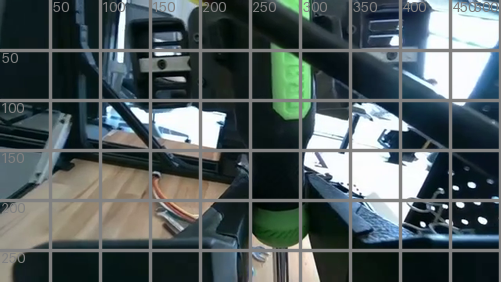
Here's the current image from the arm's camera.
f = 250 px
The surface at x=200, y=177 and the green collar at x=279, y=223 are 557 millimeters apart.
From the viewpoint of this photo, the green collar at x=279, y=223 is 89 millimeters away.
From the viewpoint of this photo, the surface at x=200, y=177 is 624 millimeters away.
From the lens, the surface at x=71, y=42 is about 483 millimeters away.
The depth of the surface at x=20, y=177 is 485 millimeters.
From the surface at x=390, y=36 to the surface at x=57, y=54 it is 584 millimeters.
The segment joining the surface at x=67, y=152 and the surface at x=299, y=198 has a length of 643 millimeters.
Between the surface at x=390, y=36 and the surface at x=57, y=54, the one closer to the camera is the surface at x=390, y=36.
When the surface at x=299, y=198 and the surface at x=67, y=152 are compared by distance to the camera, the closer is the surface at x=299, y=198.
